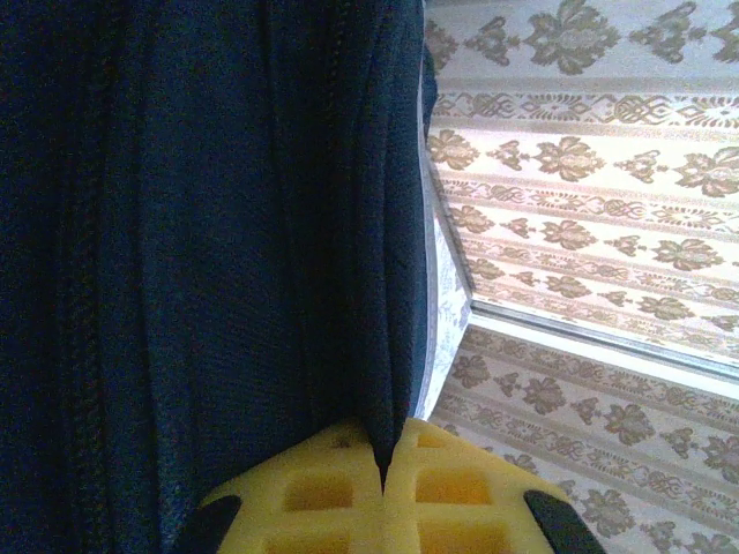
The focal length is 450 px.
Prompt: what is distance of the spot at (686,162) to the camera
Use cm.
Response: 42.3 centimetres.

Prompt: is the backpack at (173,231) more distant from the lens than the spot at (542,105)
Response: No.

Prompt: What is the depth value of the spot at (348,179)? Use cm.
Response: 9.1 centimetres.

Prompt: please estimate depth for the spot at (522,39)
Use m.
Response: 0.387 metres.

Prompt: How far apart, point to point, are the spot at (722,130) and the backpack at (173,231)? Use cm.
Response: 46.7 centimetres.

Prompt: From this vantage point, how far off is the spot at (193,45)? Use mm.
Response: 77 millimetres.

